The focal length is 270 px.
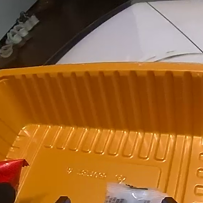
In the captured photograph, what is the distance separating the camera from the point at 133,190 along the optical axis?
19.5 cm

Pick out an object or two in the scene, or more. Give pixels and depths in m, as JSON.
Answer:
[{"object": "orange ribbed plastic tray", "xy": [117, 91], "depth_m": 0.243}]

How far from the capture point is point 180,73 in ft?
0.690

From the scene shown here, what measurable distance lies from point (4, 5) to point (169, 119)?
2323mm

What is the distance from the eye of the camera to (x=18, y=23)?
2291 mm

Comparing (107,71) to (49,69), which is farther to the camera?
(49,69)

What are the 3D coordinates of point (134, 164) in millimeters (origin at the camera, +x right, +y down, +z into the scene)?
(30, 57, 236)

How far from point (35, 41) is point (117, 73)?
2.032 m

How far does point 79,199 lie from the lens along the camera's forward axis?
0.228 m

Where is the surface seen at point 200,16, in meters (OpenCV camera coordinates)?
(0.154, -0.138, 0.388)

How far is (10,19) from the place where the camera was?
225.9 centimetres

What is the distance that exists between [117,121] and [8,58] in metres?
1.910

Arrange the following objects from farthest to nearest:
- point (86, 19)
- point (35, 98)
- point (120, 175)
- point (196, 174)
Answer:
point (86, 19) > point (35, 98) > point (120, 175) > point (196, 174)

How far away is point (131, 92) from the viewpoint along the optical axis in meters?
0.238

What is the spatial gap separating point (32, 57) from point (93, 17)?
588mm

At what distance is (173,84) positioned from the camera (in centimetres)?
21.8

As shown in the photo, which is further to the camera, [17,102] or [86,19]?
[86,19]

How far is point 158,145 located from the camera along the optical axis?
24.3 cm
